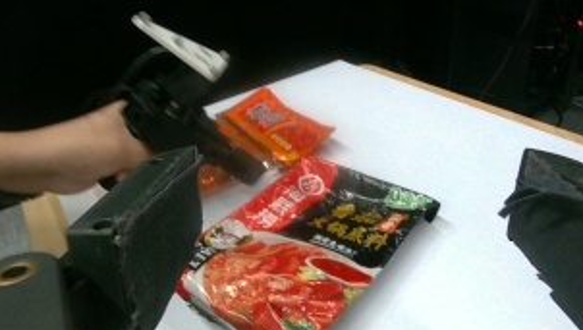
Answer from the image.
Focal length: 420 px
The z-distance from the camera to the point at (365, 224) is 36.0 centimetres.
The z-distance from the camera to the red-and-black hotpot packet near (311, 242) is 34.9 centimetres.
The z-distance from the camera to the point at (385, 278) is 33.4 centimetres.
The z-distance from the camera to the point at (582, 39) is 138.7 centimetres.
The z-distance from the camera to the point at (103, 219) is 7.0 centimetres.
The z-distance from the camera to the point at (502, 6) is 142.2 centimetres.
